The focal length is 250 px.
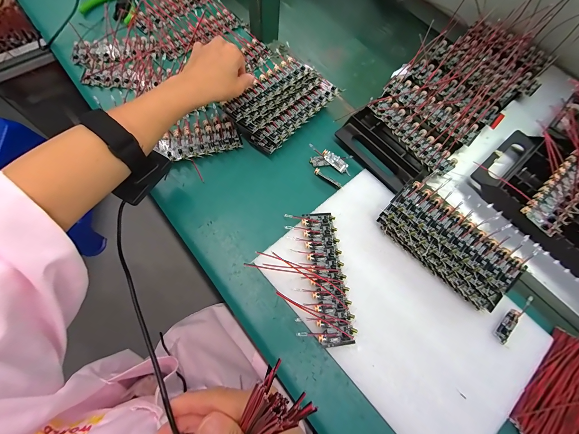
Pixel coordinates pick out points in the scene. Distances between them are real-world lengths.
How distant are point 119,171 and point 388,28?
0.627 meters

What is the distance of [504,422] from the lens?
10.88 inches

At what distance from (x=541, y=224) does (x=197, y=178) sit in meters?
0.465

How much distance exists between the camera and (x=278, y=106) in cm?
38.8

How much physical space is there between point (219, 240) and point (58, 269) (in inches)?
6.62

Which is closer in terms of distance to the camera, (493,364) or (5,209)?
(5,209)

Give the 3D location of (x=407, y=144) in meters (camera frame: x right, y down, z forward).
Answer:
(0.175, -0.107, 0.374)

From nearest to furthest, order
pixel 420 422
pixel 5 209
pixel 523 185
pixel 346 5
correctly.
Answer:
1. pixel 5 209
2. pixel 420 422
3. pixel 523 185
4. pixel 346 5

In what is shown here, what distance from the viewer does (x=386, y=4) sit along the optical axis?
2.004 feet

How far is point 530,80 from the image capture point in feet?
1.465

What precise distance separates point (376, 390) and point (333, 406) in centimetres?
5.1

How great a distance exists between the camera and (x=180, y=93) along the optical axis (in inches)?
10.81

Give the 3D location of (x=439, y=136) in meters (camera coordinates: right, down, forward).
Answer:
(0.230, -0.125, 0.388)

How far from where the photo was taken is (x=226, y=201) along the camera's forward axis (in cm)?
36.8

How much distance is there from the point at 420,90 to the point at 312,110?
0.190m

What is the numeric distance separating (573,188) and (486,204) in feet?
0.329

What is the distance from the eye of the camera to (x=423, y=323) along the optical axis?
30.9 centimetres

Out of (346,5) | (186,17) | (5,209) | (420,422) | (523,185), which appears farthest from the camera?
(346,5)

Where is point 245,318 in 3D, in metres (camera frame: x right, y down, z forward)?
(-0.055, 0.128, 0.315)

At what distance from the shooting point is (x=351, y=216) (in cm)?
35.0

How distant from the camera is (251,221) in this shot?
359 mm

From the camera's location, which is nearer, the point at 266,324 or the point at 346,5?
the point at 266,324
